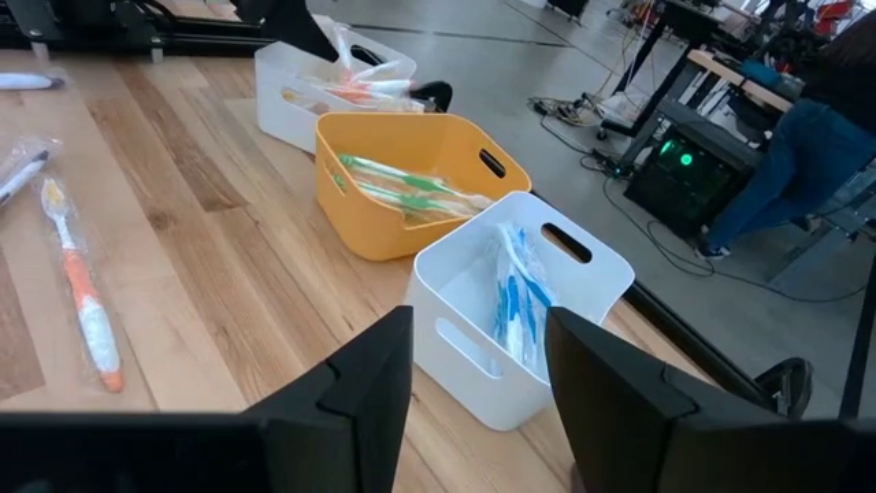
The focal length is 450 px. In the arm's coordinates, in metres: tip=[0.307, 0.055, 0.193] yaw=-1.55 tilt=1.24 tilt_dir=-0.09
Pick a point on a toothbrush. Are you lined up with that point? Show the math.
Toothbrush: pixel (96, 327)
Where the gripper would land, going straight down: below the image
Gap right in the image ≈ -0.175 m
Gap up in the image ≈ 0.109 m
Image right, in the arm's axes = (cos(yaw), sin(yaw)) = (cos(-1.55), sin(-1.55)) = (0.021, -1.000)
Image up, in the arm's axes = (-sin(yaw), cos(yaw)) = (1.000, 0.021)
Move = gap right × image right + gap up × image up = -0.175 × (0.021, -1.000) + 0.109 × (1.000, 0.021) = (0.105, 0.177) m
New position = tip + move = (0.307, 0.055) + (0.105, 0.177) = (0.412, 0.232) m
Distance to move = √(0.105² + 0.177²) = 0.206 m
Lined up (within 0.02 m)? 0.206 ≥ 0.02, so no
